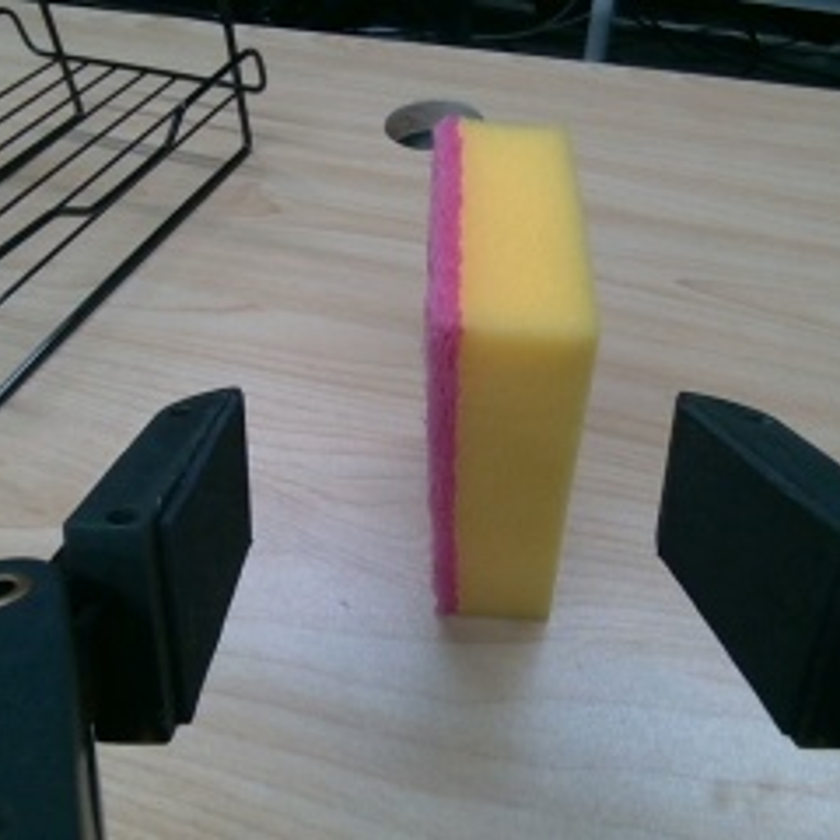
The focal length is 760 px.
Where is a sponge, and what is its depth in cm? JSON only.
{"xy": [512, 302], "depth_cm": 13.0}
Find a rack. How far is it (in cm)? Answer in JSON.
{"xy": [71, 159], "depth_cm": 37.8}
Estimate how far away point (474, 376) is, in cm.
13.4
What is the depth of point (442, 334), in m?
0.129
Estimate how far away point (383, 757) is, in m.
0.188
